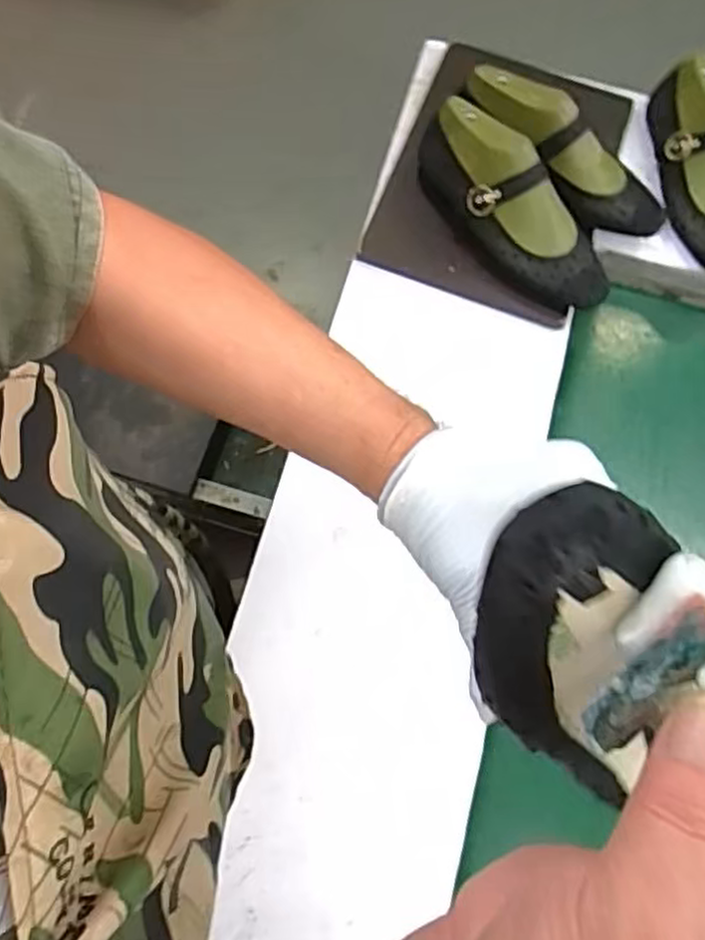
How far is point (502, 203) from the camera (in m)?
0.731
